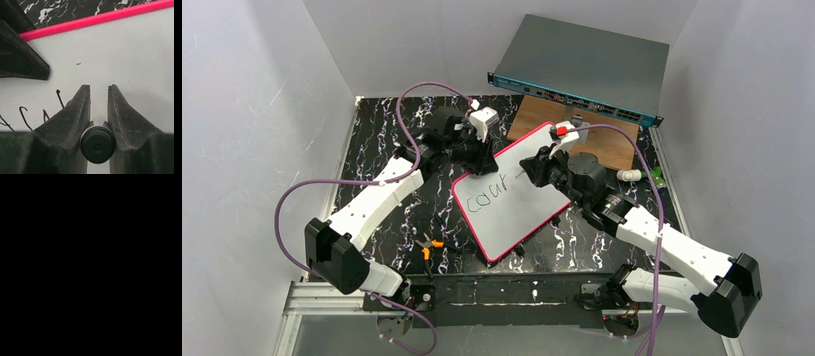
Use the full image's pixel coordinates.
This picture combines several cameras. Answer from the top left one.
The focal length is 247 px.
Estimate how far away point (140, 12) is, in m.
0.175
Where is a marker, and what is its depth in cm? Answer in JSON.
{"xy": [98, 142], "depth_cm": 10.3}
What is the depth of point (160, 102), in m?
0.204
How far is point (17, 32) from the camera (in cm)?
19.3
